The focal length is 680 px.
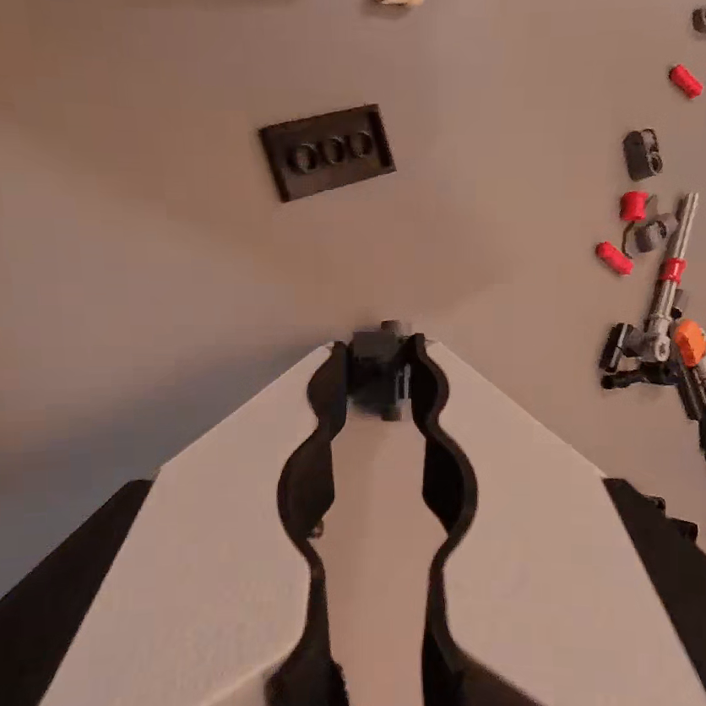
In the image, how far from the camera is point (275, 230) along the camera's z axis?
15.5cm

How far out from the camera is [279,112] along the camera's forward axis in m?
0.157

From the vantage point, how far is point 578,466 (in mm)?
95

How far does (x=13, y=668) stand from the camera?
6.7cm

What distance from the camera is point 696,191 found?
9.76 inches

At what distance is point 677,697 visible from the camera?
0.204 feet

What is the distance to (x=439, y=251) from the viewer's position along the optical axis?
7.14 inches

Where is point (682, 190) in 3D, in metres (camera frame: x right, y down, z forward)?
(0.119, -0.056, 0.243)

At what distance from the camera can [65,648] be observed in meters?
0.069

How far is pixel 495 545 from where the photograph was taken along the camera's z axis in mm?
81
